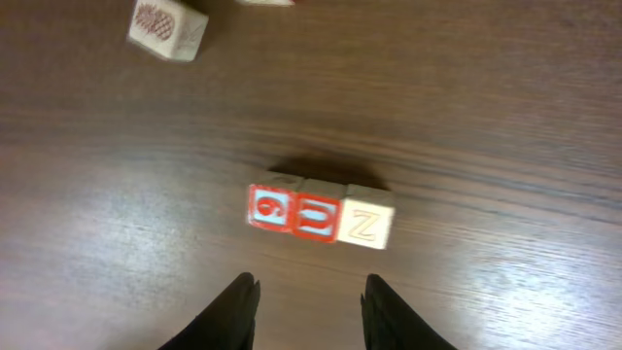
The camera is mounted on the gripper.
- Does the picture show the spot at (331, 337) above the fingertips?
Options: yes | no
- no
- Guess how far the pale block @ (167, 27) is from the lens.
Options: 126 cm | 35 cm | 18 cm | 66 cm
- 18 cm
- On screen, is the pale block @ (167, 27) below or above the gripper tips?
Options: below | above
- above
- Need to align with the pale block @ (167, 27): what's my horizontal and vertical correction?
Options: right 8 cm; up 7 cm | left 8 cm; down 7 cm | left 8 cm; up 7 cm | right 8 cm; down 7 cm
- left 8 cm; up 7 cm
